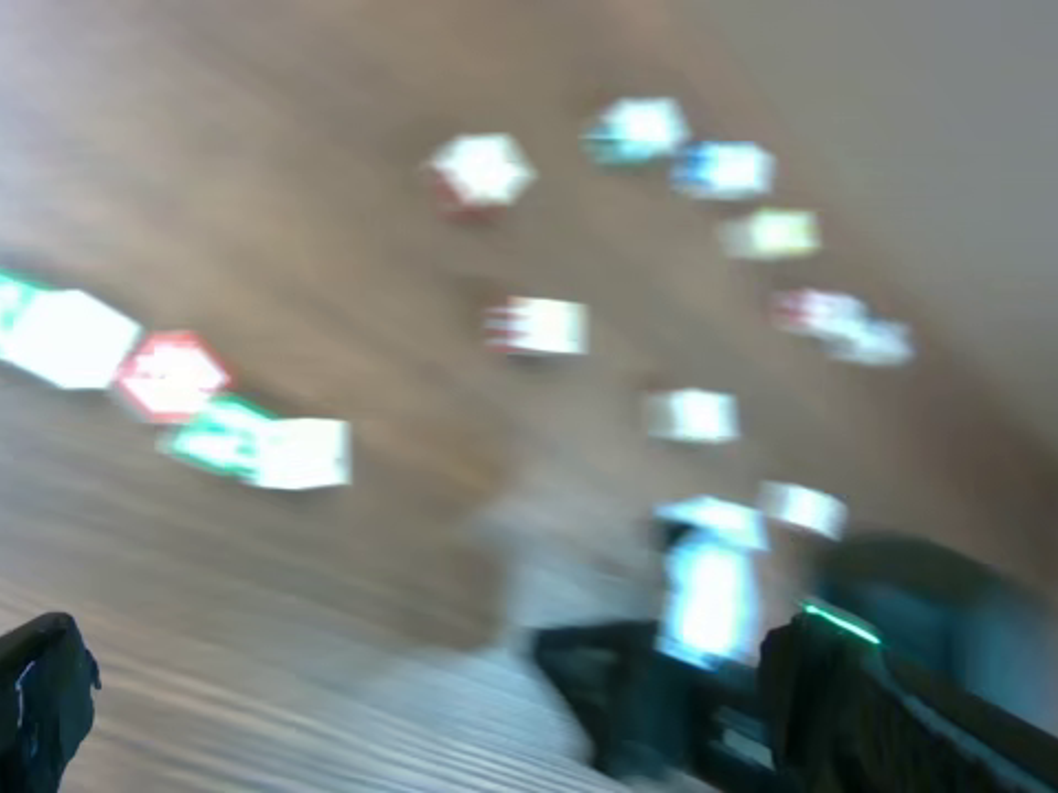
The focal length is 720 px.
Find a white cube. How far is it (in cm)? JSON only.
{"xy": [693, 417], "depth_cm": 47.4}
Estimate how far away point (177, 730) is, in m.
0.326
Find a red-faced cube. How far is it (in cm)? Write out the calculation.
Location: (175, 375)
Opposite edges: (139, 346), (202, 409)
Size in the image = √((202 - 139)² + (409 - 346)²) = 89 px
True size ≈ 3.6 cm
Distance from the camera = focal length × true size / size in the image = 720 × 3.6 / 89 = 29.1 cm
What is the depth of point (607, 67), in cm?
47.3
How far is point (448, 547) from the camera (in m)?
0.405
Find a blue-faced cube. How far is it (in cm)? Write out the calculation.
Location: (724, 172)
Opposite edges: (722, 142), (722, 199)
Size in the image = 199 - 142 = 57 px
True size ≈ 4.0 cm
Distance from the camera = focal length × true size / size in the image = 720 × 4.0 / 57 = 50.5 cm
